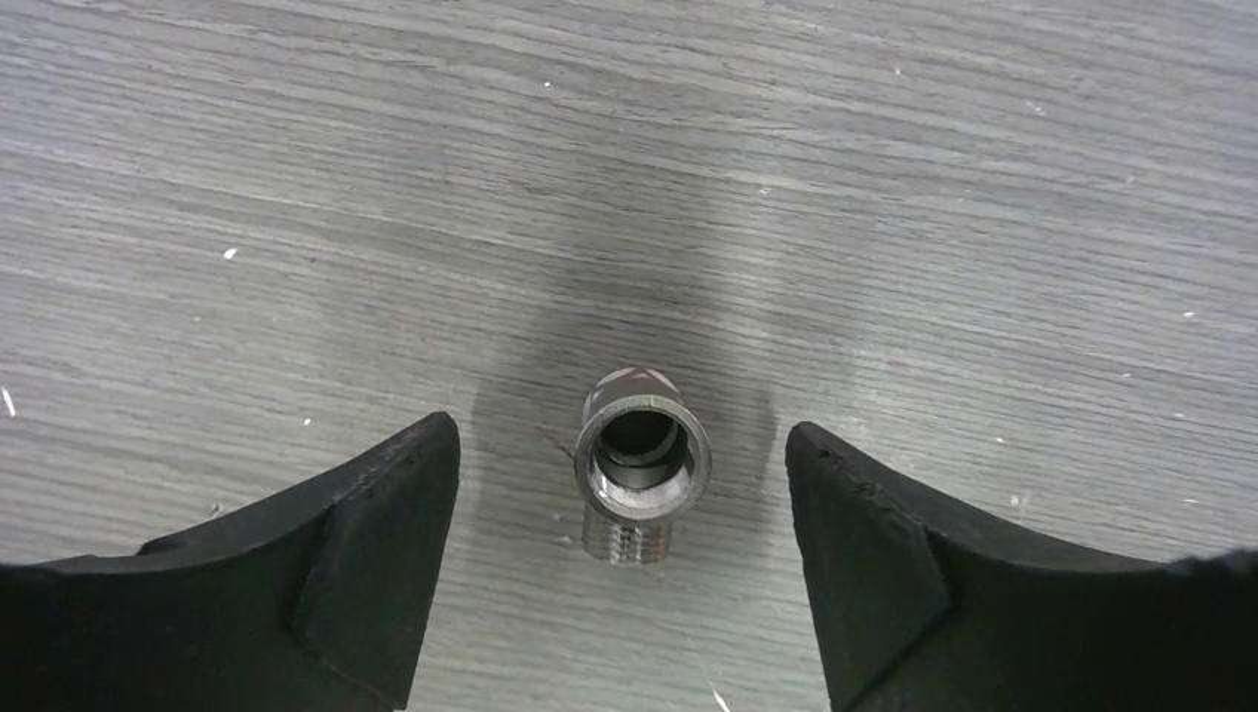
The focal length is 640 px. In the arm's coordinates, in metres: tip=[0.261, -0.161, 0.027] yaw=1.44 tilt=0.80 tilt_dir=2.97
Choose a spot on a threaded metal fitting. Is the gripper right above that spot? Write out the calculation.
Threaded metal fitting: pixel (644, 451)
Where the gripper would land: (618, 436)
Gap right in the image: about 0.007 m
Gap up in the image: about -0.004 m
Image right, in the arm's axes = (cos(yaw), sin(yaw)) = (cos(1.44), sin(1.44)) = (0.130, 0.991)
Image up, in the arm's axes = (-sin(yaw), cos(yaw)) = (-0.991, 0.130)
Move = gap right * image right + gap up * image up = 0.007 * (0.130, 0.991) + (-0.004) * (-0.991, 0.130) = (0.005, 0.006) m
Target = tip + move = (0.261, -0.161) + (0.005, 0.006) = (0.266, -0.155) m
Distance to move = sqrt(0.005^2 + 0.006^2) = 0.008 m
Lined up (within 0.02 m)? 0.008 < 0.02, so yes
